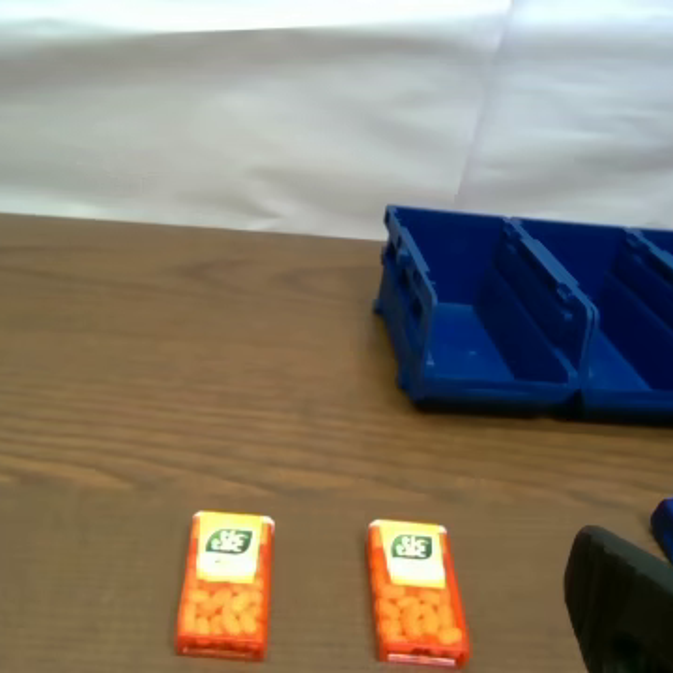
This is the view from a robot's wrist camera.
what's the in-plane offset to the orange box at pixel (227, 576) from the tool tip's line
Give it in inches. 0.9 inches to the left, then 5.3 inches down.
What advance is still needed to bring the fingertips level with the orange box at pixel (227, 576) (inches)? About 4.6 inches.
